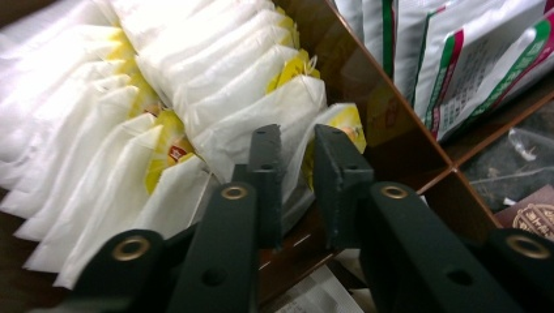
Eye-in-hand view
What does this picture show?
A black two-fingered gripper reaches into a brown compartmented box holding rows of white packets with yellow tags, with other packets in the neighbouring compartments.
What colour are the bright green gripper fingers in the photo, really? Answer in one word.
Black
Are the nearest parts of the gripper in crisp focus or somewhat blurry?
Somewhat blurry
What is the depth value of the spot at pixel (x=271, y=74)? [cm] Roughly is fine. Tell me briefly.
The depth is 11 centimeters.
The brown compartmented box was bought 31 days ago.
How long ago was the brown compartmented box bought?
31 days ago
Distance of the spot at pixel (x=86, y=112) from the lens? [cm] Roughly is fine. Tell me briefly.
About 9 centimeters.
